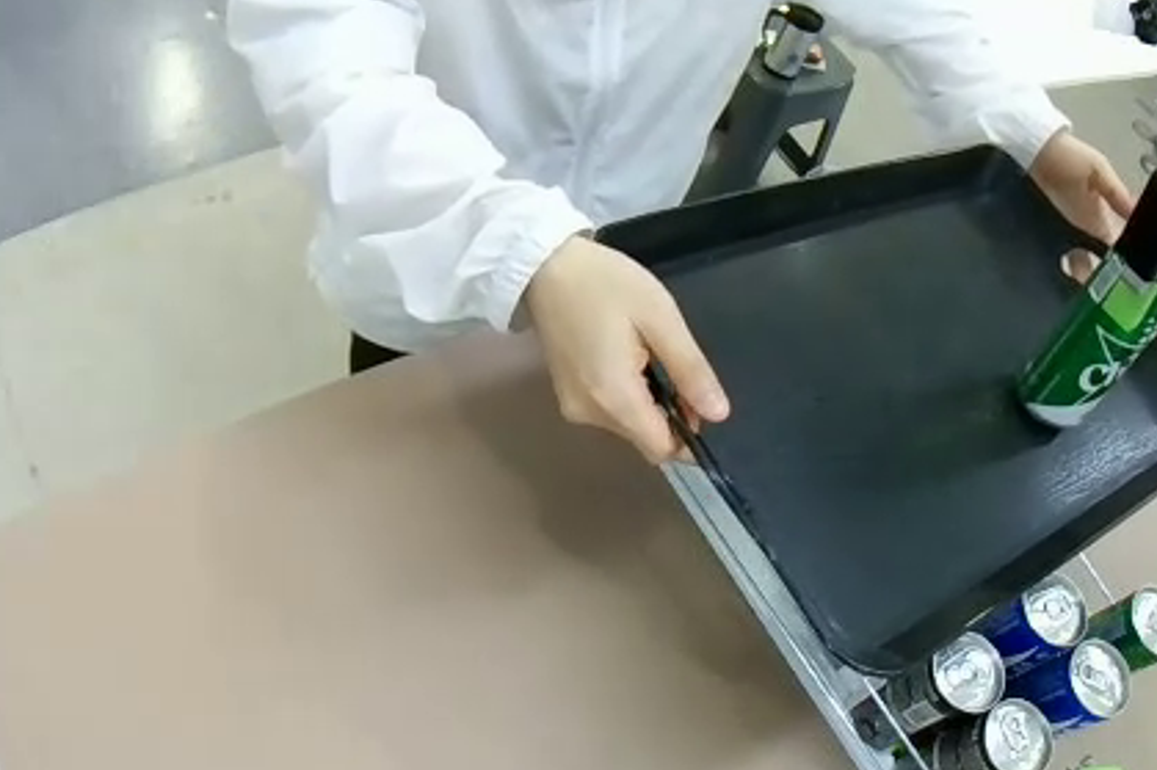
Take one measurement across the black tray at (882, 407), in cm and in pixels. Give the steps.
Actual span ≈ 29.2 cm
Edges: (783, 186), (1045, 572)
Span in the image = √((1045 − 783)² + (572 − 186)²) = 467 px
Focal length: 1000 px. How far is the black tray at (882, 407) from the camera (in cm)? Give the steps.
Depth = focal length × actual span ÷ span in the image = 1000 × 29.2 ÷ 467 = 62.5 cm
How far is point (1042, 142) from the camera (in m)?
0.688
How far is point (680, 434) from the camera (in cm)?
53.8
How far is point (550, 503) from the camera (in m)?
0.680
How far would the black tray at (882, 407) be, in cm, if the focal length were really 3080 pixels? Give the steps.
Depth = focal length × actual span ÷ span in the image = 3080 × 29.2 ÷ 467 = 192.6 cm
